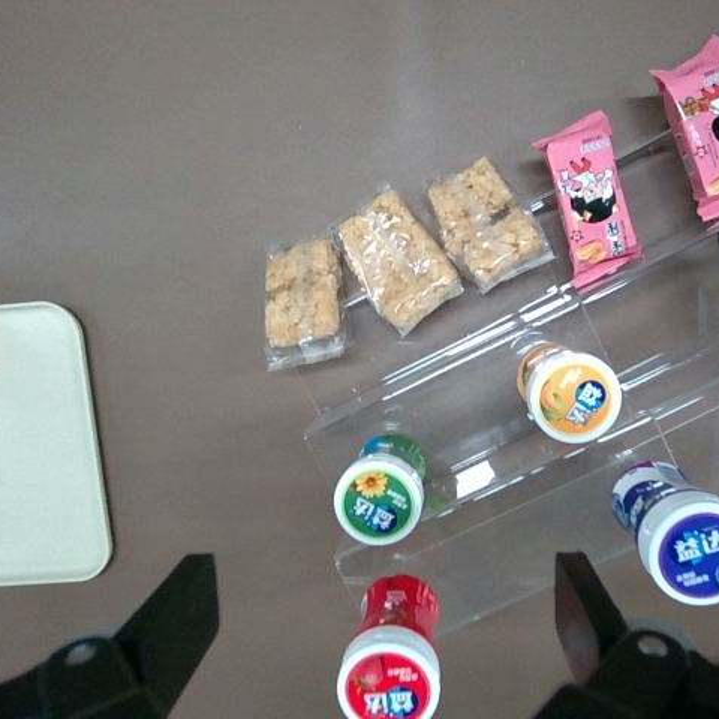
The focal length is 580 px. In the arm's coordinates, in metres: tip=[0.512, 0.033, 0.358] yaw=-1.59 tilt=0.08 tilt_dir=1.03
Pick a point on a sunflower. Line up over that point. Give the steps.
Sunflower: at (372, 483)
Where the gripper would land: (446, 383)
Offset right in the picture ≈ -0.040 m
Offset up in the picture ≈ -0.041 m
Picture right, in the arm's axes = (cos(yaw), sin(yaw)) = (cos(-1.59), sin(-1.59)) = (-0.019, -1.000)
Picture up, in the arm's axes = (-sin(yaw), cos(yaw)) = (1.000, -0.019)
Move = offset right × picture right + offset up × picture up = -0.040 × (-0.019, -1.000) + (-0.041) × (1.000, -0.019) = (-0.040, 0.041) m
Target = tip + move = (0.512, 0.033) + (-0.040, 0.041) = (0.472, 0.074) m
Length of the move = √((-0.040)² + 0.041²) = 0.057 m
Lined up already (within 0.02 m)? 0.057 ≥ 0.02, so no
